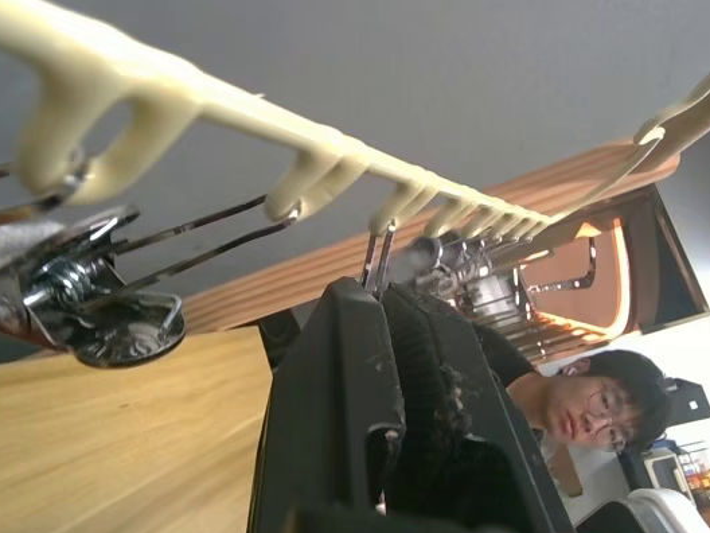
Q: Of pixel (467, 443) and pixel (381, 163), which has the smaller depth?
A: Pixel (467, 443) is the nearer one.
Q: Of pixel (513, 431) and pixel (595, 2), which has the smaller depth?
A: Pixel (513, 431) is the nearer one.
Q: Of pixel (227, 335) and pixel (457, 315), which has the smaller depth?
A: Pixel (457, 315) is the nearer one.
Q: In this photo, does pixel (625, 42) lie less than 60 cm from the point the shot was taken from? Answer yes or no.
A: Yes
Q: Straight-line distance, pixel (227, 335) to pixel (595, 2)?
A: Straight line: 48.1 cm.
